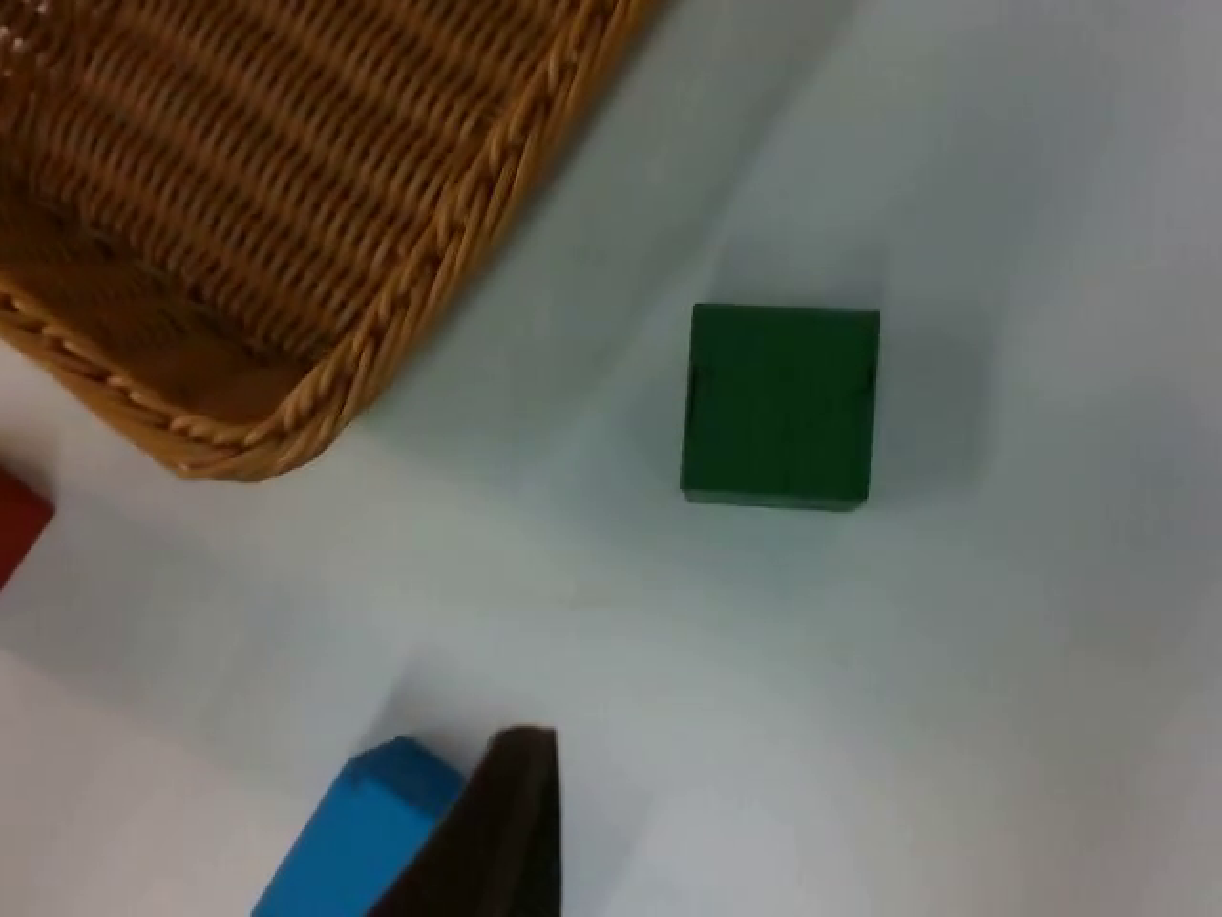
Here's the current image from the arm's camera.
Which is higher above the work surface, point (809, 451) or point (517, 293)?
point (809, 451)

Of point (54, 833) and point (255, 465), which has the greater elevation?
point (255, 465)

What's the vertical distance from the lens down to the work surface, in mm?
roughly 346 mm

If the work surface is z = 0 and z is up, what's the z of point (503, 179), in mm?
roughly 64 mm

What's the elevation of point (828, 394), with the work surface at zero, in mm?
roughly 48 mm

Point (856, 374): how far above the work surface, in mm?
roughly 48 mm

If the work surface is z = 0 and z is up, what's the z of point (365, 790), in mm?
roughly 49 mm

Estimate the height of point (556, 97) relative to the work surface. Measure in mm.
roughly 63 mm

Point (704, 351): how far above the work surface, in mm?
roughly 48 mm

